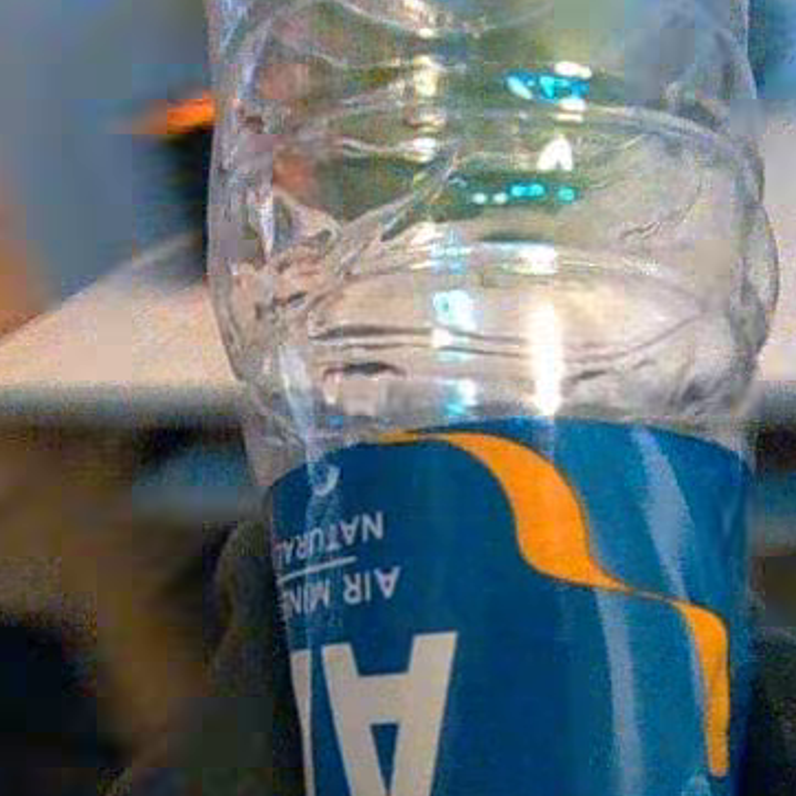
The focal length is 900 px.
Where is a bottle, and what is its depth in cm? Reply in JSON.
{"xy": [561, 724], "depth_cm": 5.7}
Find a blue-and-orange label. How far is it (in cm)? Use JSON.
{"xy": [513, 597], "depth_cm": 5.7}
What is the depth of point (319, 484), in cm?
6.3
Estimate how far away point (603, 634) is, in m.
0.058
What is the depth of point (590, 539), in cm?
5.8
